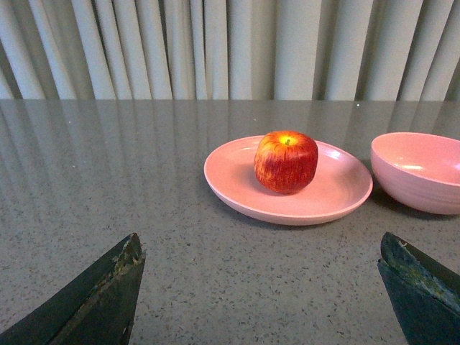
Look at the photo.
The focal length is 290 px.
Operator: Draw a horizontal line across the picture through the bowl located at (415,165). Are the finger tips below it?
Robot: Yes
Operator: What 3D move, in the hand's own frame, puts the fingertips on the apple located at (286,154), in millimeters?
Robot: right: 49, down: 58 and forward: 189
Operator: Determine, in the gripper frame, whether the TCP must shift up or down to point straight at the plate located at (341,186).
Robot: down
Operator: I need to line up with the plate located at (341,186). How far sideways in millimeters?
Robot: right: 125
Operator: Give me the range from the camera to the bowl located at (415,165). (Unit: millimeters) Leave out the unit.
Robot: 371
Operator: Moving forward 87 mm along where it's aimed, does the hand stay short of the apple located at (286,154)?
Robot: Yes
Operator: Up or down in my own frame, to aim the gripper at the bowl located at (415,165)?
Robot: down
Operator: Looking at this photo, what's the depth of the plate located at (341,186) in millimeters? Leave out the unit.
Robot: 344
